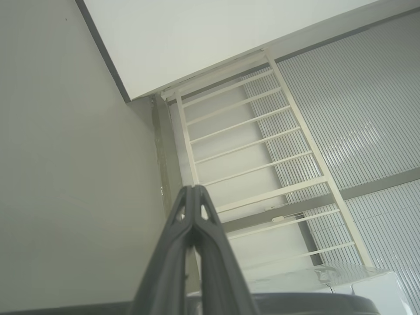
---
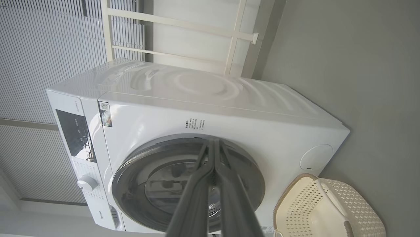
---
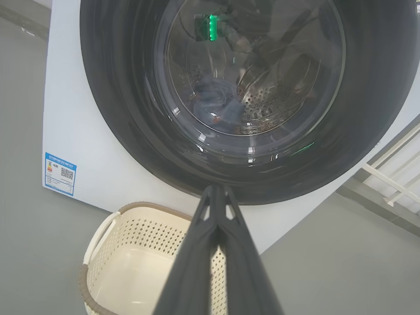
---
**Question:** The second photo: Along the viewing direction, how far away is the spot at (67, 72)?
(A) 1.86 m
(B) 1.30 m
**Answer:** (B)

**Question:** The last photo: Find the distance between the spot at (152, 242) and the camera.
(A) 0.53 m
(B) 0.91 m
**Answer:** (A)

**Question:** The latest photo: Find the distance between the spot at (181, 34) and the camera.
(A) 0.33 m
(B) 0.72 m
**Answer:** (A)

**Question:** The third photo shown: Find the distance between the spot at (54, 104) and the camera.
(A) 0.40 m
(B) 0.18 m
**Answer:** (A)

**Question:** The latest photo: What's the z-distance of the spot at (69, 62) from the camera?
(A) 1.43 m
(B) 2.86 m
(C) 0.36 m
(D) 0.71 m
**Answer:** (C)

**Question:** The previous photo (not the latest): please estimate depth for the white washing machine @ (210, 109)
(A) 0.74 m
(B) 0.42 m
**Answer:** (B)

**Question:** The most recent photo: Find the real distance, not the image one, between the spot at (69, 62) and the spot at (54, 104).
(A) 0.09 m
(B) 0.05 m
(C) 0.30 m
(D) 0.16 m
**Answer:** (A)

